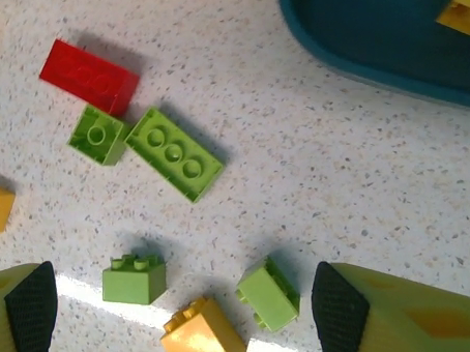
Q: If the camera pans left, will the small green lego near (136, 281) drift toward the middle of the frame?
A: yes
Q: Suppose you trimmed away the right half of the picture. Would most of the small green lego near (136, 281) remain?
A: yes
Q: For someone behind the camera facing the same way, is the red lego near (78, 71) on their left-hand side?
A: yes
